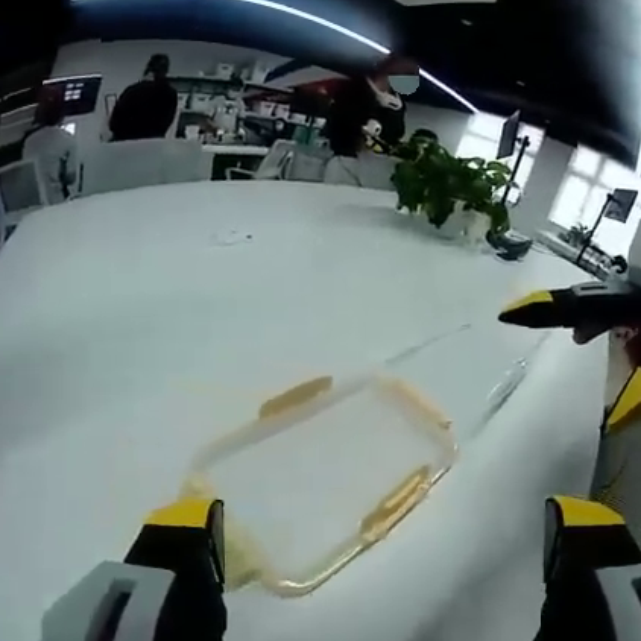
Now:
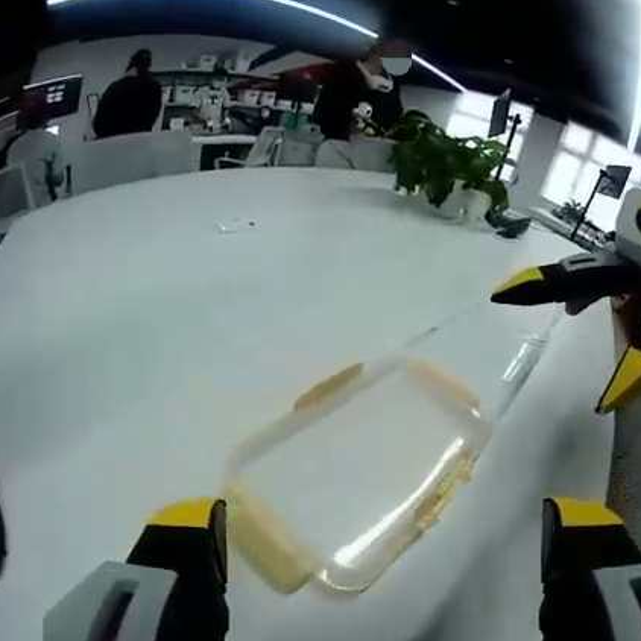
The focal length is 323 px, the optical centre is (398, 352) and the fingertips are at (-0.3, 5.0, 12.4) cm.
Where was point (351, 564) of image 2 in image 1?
[301, 565]
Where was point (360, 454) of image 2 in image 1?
[321, 464]
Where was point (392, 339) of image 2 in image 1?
[375, 353]
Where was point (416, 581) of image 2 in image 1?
[367, 587]
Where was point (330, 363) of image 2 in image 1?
[304, 376]
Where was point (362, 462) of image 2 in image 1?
[322, 471]
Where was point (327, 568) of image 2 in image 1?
[276, 568]
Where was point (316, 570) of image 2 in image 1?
[264, 568]
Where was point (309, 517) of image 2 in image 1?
[266, 519]
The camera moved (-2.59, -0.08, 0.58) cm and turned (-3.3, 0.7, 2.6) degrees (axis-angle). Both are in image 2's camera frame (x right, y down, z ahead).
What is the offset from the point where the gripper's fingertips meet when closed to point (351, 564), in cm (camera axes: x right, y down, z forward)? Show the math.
In image 1: (301, 565)
Lens distortion: too large to triangulate
Depth ≈ 14.2 cm
Right of the camera ≈ -2.5 cm
Down from the camera ≈ 11.2 cm
Offset = (right, down, depth) - fingertips = (-2.5, 11.2, 14.2) - (-0.3, 5.0, 12.4) = (-2.2, 6.2, 1.8) cm
Would closing now pinch that exact spot? no
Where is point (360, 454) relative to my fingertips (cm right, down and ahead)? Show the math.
In image 1: (321, 464)
Lens distortion: too large to triangulate
Depth ≈ 20.1 cm
Right of the camera ≈ -2.4 cm
Down from the camera ≈ 6.6 cm
Offset = (right, down, depth) - fingertips = (-2.4, 6.6, 20.1) - (-0.3, 5.0, 12.4) = (-2.1, 1.6, 7.7) cm
Would closing now pinch that exact spot? no
